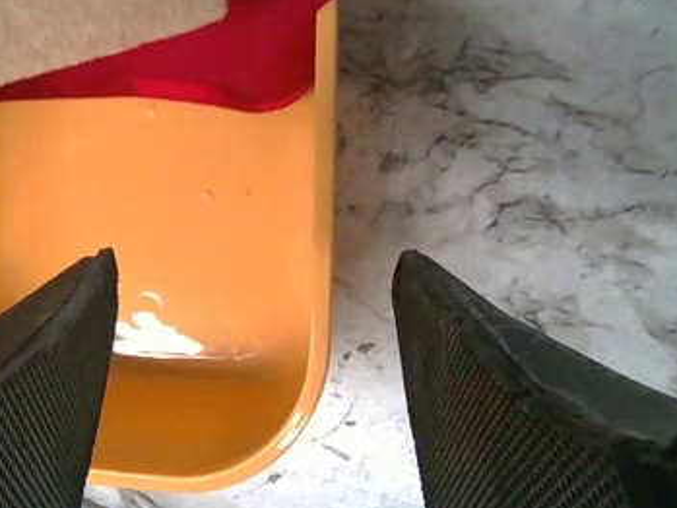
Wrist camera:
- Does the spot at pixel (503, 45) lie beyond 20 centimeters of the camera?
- Yes.
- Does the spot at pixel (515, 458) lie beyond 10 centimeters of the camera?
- No.
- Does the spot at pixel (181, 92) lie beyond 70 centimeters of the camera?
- No.
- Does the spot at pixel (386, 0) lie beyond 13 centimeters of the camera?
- Yes.
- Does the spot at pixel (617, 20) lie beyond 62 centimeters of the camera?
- No.
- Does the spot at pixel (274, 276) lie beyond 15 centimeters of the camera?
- Yes.
